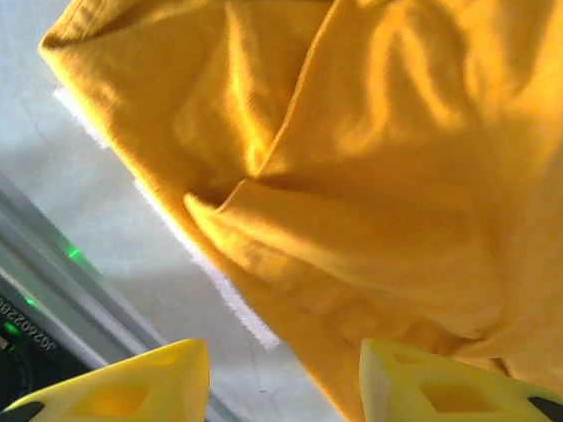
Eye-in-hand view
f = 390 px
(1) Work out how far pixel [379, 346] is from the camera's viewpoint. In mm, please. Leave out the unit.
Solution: 83
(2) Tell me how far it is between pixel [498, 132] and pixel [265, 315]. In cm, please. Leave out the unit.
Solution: 14.9
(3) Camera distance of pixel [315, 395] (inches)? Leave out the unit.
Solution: 9.9
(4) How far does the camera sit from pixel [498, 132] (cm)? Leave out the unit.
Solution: 18.5
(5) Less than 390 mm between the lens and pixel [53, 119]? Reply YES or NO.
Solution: YES
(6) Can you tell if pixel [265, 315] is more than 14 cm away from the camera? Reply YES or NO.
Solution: YES
